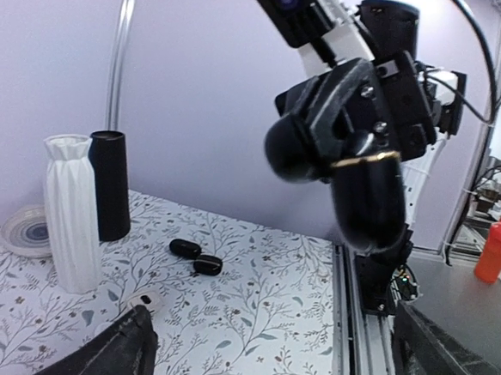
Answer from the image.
Query: Should you shift left or right to be lined up with the case near (207, 265)?
Result: left
Query: Is the white ribbed vase near (71, 210) within a radius of 60 centimetres around the gripper fingertips? (Y/N)
Result: Y
Query: How far ahead, along the approach direction, is the case near (207, 265) from the gripper fingers (cm)? Just the number.
Result: 32.3
